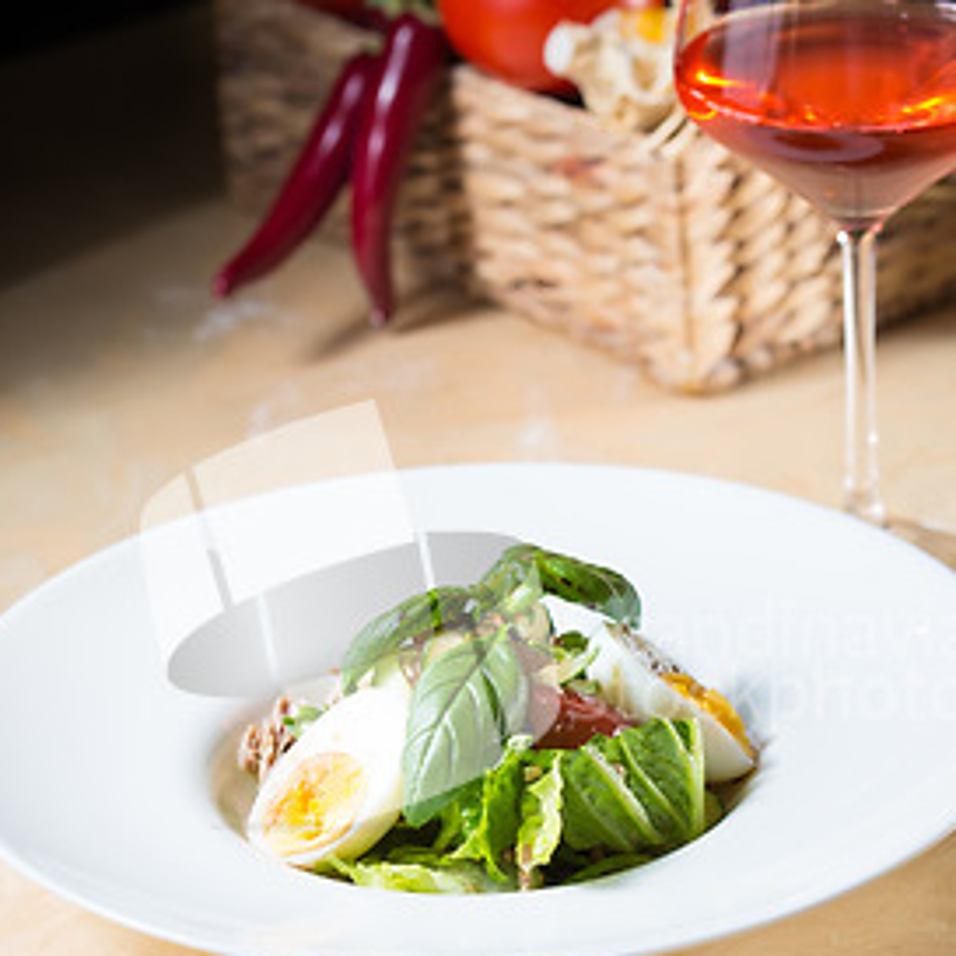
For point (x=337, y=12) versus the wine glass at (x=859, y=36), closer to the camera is the wine glass at (x=859, y=36).
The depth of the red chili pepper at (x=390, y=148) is 1.36 m.
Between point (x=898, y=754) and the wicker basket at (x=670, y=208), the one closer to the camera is point (x=898, y=754).
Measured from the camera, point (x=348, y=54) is 1.42 m away.
